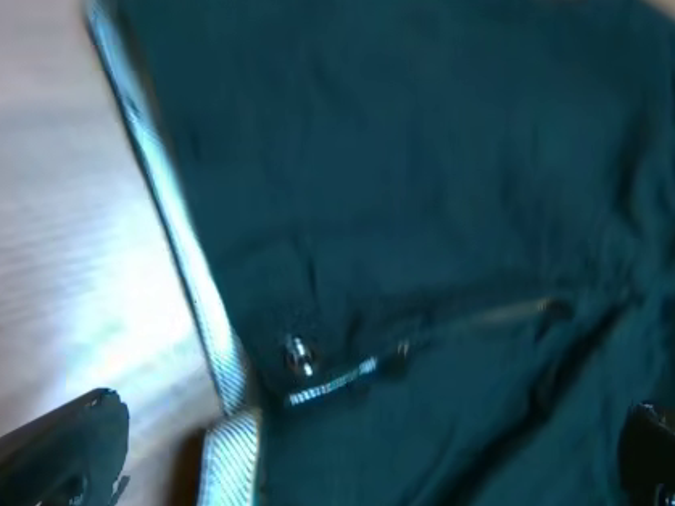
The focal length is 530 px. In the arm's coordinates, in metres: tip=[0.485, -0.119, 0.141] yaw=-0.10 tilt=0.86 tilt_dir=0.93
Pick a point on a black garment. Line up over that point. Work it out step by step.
Black garment: pixel (448, 132)
Going straight down, the gripper lands at: (193, 386)
Gap right in the image: about 0.134 m
Gap up in the image: about 0.145 m
Image right, in the arm's axes = (cos(yaw), sin(yaw)) = (cos(-0.10), sin(-0.10)) = (0.995, -0.100)
Image up, in the arm's axes = (-sin(yaw), cos(yaw)) = (0.100, 0.995)
Move = gap right * image right + gap up * image up = 0.134 * (0.995, -0.100) + 0.145 * (0.100, 0.995) = (0.148, 0.131) m
New position = tip + move = (0.485, -0.119) + (0.148, 0.131) = (0.633, 0.012) m
Length of the move = sqrt(0.148^2 + 0.131^2) = 0.198 m
Lined up to begin with (within 0.02 m)? 0.198 >= 0.02, so no
